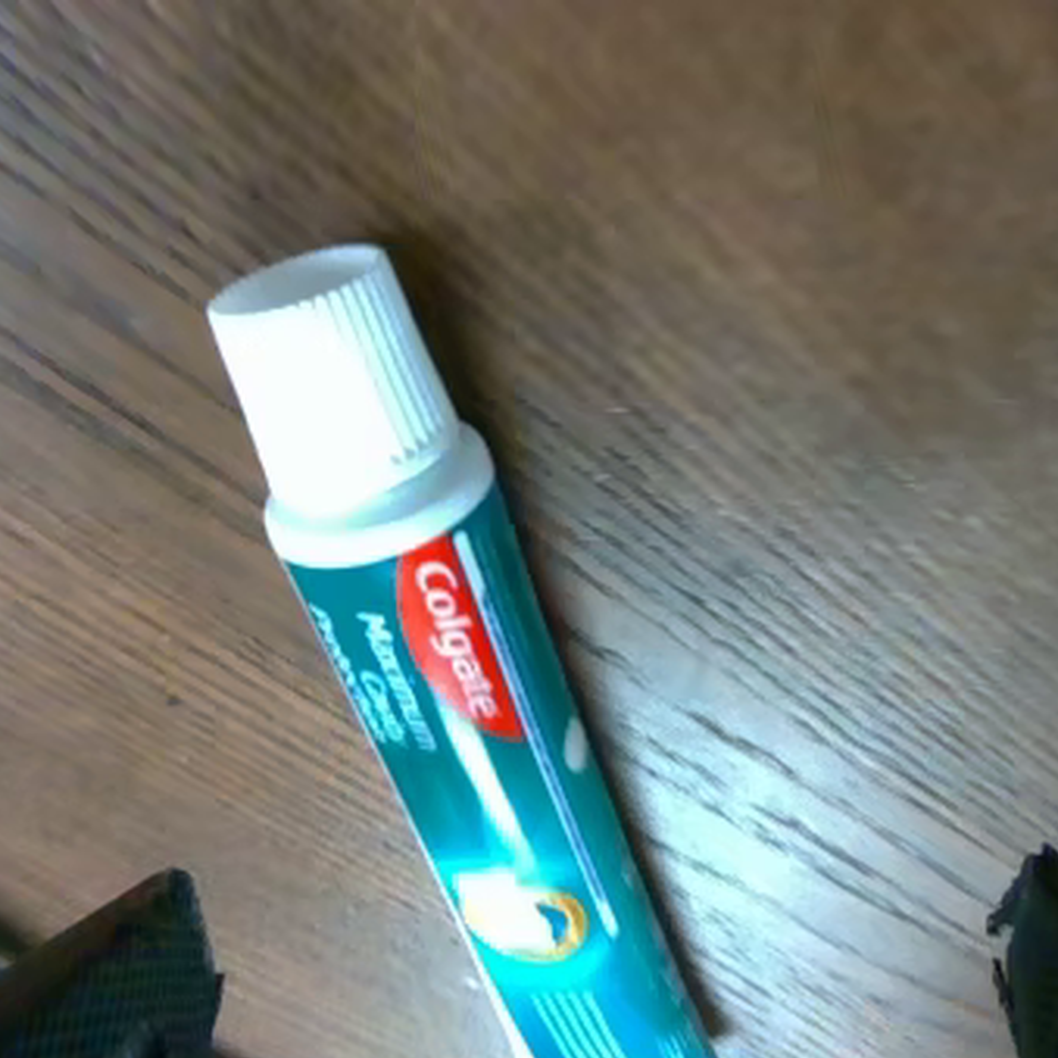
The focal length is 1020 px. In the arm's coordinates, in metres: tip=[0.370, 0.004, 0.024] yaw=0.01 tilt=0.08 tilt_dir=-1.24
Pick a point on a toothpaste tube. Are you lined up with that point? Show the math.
Toothpaste tube: at (388, 519)
Spot straight below the gripper: (605, 752)
Error right in the image ≈ -0.020 m
Error up in the image ≈ 0.035 m
Image right, in the arm's axes = (cos(yaw), sin(yaw)) = (cos(0.01), sin(0.01)) = (1.000, 0.010)
Image up, in the arm's axes = (-sin(yaw), cos(yaw)) = (-0.010, 1.000)
Move = error right × image right + error up × image up = -0.020 × (1.000, 0.010) + 0.035 × (-0.010, 1.000) = (-0.020, 0.035) m
Target = tip + move = (0.370, 0.004) + (-0.020, 0.035) = (0.350, 0.039) m
Distance to move = √((-0.020)² + 0.035²) = 0.040 m
Lined up (within 0.02 m)? 0.040 ≥ 0.02, so no
